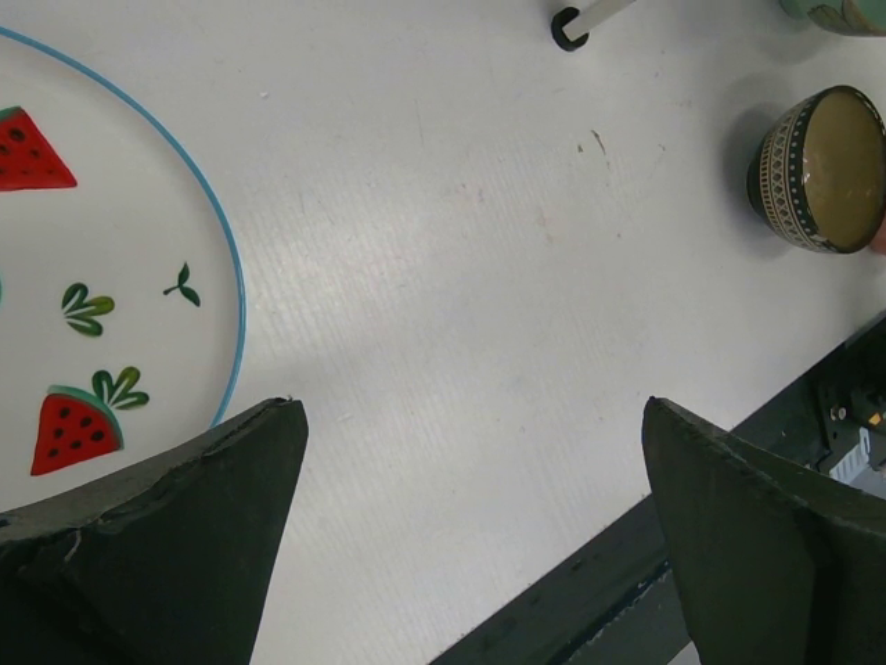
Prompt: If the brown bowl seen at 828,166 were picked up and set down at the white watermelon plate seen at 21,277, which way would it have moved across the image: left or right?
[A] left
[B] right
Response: A

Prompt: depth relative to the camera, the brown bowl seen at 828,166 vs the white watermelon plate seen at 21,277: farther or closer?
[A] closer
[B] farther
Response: B

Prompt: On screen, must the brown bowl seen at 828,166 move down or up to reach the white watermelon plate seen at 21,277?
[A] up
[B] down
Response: B

